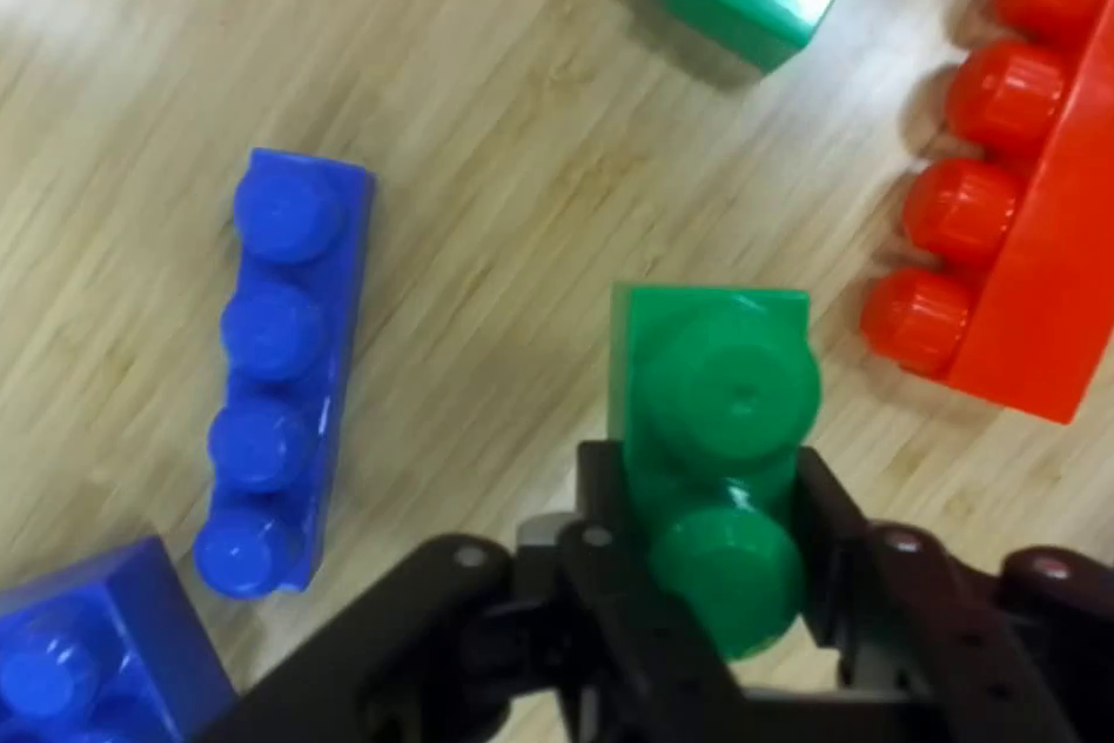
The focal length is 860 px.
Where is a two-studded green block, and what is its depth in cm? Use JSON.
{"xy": [724, 452], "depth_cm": 13.9}
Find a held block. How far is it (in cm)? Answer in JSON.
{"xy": [724, 399], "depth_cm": 13.8}
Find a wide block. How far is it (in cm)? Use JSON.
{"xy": [67, 681], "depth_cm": 22.0}
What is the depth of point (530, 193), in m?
0.255
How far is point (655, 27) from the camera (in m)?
0.247
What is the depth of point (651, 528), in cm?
14.6
